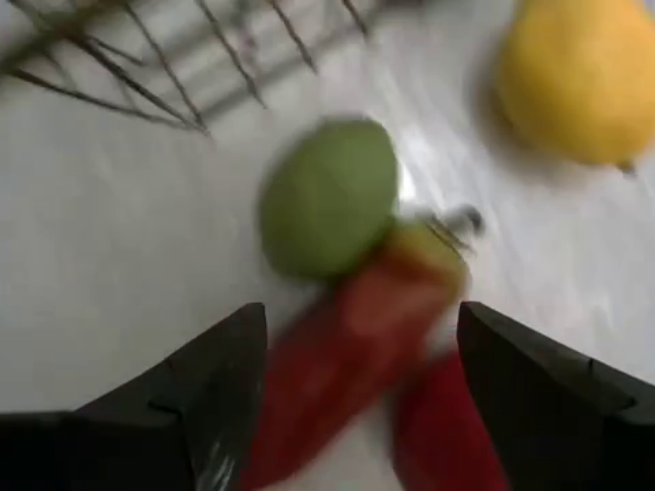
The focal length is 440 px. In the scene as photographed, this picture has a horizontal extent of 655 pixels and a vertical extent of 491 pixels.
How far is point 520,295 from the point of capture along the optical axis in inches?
7.11

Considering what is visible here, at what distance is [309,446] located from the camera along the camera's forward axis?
0.490ft

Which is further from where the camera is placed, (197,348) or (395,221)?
(395,221)

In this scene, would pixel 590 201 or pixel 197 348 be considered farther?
pixel 590 201

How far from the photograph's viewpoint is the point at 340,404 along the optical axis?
0.476ft

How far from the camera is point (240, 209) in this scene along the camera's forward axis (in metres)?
0.18

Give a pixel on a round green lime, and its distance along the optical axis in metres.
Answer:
(328, 201), 0.139 metres

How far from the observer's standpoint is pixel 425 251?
14.6cm

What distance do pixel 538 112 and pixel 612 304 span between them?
87 millimetres

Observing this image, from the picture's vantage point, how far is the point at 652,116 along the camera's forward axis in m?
0.14

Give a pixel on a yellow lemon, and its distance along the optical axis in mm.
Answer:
[587, 75], 140 mm

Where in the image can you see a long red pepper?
(350, 347)

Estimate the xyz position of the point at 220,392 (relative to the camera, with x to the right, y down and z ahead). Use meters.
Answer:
(-0.017, 0.024, 0.071)

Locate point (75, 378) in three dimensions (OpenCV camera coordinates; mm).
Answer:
(-104, 55, 179)

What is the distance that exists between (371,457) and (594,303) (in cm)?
11.1

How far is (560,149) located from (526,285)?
0.06 metres

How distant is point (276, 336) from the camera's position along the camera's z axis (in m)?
0.18

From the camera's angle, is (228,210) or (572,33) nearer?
(572,33)

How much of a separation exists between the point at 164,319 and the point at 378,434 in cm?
9.9

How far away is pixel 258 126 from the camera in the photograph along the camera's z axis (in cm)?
18.1
